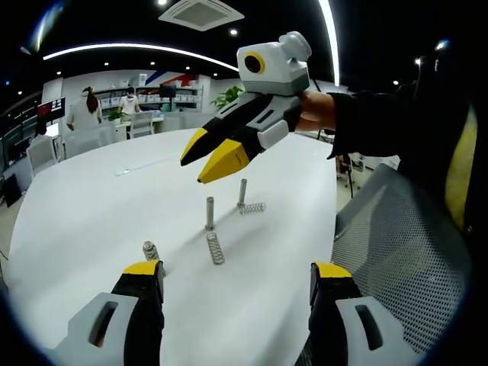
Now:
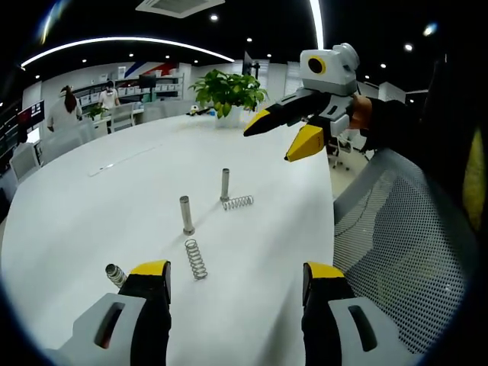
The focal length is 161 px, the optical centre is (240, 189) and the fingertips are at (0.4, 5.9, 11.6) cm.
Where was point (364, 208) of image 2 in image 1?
[362, 218]
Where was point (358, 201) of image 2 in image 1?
[358, 213]
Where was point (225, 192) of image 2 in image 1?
[242, 199]
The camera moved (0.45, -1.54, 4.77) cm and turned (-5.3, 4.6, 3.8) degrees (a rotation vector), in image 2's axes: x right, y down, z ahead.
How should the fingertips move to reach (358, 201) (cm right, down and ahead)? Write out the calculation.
Match in image 1: (358, 213)
Lens distortion: too large to triangulate
Depth by eye ≈ 23.5 cm
Right of the camera ≈ 21.4 cm
Down from the camera ≈ 2.2 cm
From the fingertips = (right, down, depth) - fingertips = (21.4, 2.2, 23.5) - (0.4, 5.9, 11.6) = (21.0, -3.7, 11.9) cm
Is that point where the fingertips would close? no
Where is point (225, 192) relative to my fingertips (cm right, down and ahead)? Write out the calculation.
Match in image 1: (242, 199)
Lens distortion: small
Without the rotation = (242, 199) rotated by (5.3, -4.6, -3.8) degrees = (229, 184)
Parallax in y = 184 - 192 = -8 px, too small to triangulate
Depth by eye ≈ 27.6 cm
Right of the camera ≈ -2.7 cm
Down from the camera ≈ 0.6 cm
From the fingertips = (right, down, depth) - fingertips = (-2.7, 0.6, 27.6) - (0.4, 5.9, 11.6) = (-3.1, -5.3, 16.0) cm
Is that point where the fingertips would close? no
